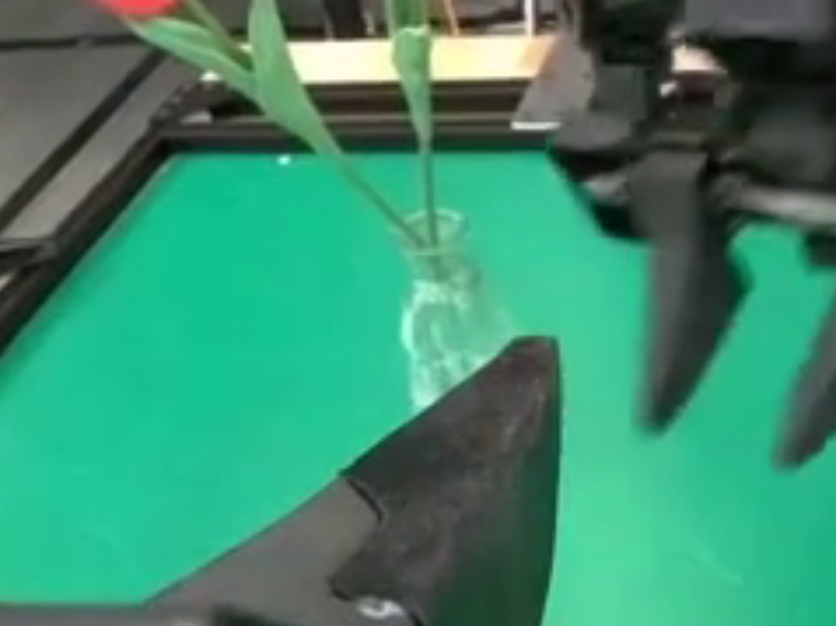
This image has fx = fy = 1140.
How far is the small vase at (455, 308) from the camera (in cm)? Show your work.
True size ≈ 4.5 cm
Opposite edges: (403, 315), (493, 303)
Size in pixels = √((493 - 403)² + (315 - 303)²) = 91 px
Distance from the camera = focal length × true size / size in pixels = 1140 × 4.5 / 91 = 56.4 cm
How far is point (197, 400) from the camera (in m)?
0.64
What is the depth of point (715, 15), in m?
0.32
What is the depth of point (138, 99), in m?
2.88
